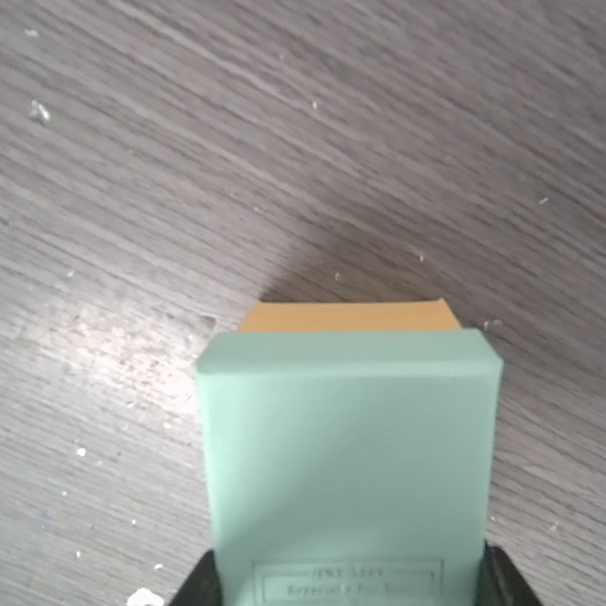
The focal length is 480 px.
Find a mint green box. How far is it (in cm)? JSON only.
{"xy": [346, 421], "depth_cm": 7.5}
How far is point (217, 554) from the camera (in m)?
0.081
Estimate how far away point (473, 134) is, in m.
0.113
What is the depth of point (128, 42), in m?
0.108
